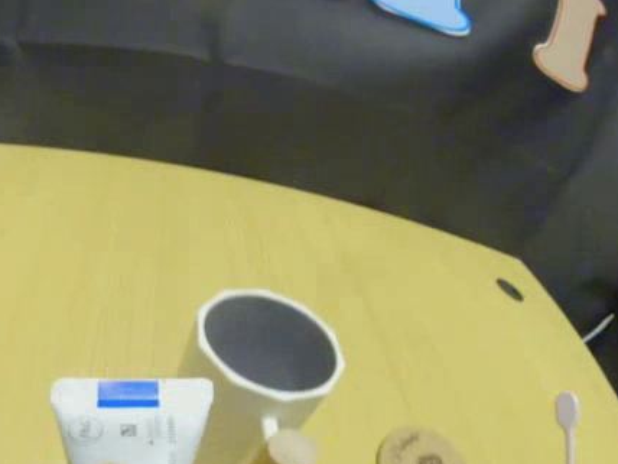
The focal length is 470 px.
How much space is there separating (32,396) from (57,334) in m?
0.068

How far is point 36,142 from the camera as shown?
626 millimetres

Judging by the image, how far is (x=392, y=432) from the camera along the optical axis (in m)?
0.334

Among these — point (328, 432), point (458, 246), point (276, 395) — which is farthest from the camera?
point (458, 246)

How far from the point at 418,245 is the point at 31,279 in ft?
1.859

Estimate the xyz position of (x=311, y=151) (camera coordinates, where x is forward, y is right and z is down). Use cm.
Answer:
(72.1, 1.0, -14.3)

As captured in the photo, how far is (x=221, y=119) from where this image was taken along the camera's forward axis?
67.3 cm

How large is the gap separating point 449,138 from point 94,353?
0.674 m

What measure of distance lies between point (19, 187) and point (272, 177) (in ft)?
1.247

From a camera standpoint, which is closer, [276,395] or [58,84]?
[276,395]

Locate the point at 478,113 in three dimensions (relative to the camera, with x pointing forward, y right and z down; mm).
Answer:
(728, 302, -237)

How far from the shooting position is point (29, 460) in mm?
190

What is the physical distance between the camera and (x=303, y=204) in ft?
2.332

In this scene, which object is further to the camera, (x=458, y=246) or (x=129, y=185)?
(x=458, y=246)

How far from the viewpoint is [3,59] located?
1.800ft

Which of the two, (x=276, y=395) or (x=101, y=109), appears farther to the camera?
(x=101, y=109)

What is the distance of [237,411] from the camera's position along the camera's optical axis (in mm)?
198

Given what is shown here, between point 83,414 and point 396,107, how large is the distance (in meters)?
0.712

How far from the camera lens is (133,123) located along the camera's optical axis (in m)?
0.648

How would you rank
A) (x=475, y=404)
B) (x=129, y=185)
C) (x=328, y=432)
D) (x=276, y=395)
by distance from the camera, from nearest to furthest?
(x=276, y=395)
(x=328, y=432)
(x=475, y=404)
(x=129, y=185)

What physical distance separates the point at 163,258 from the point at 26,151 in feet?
1.152

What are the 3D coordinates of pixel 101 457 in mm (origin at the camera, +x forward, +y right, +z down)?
(84, -44, 57)

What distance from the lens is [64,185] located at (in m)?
0.519
